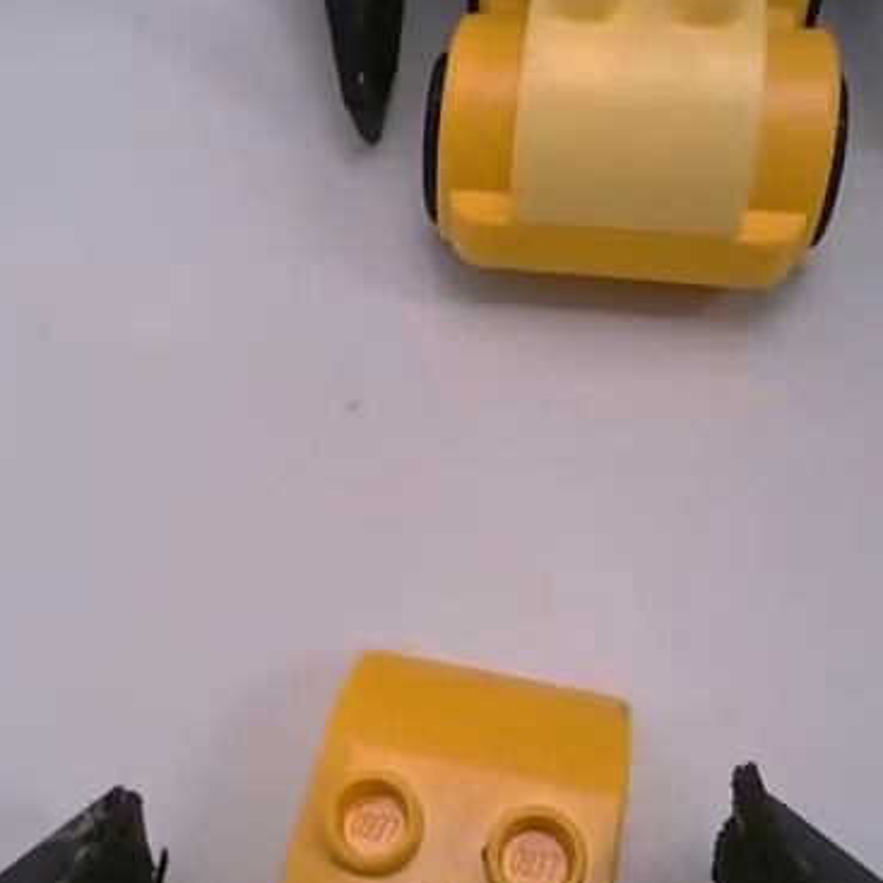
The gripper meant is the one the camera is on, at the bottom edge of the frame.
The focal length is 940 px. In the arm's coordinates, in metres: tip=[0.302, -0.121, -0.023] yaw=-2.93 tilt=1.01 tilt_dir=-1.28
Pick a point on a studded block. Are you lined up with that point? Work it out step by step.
Studded block: at (460, 879)
Going straight down, the gripper lands at: (427, 845)
Gap right in the picture ≈ 0.004 m
Gap up in the picture ≈ -0.005 m
Picture right, in the arm's axes = (cos(yaw), sin(yaw)) = (cos(-2.93), sin(-2.93)) = (-0.978, -0.210)
Picture up, in the arm's axes = (-sin(yaw), cos(yaw)) = (0.210, -0.978)
Move = gap right × picture right + gap up × picture up = 0.004 × (-0.978, -0.210) + (-0.005) × (0.210, -0.978) = (-0.005, 0.004) m
New position = tip + move = (0.302, -0.121) + (-0.005, 0.004) = (0.297, -0.117) m
Distance to move = √((-0.005)² + 0.004²) = 0.006 m
Lined up (within 0.02 m)? 0.006 < 0.02, so yes
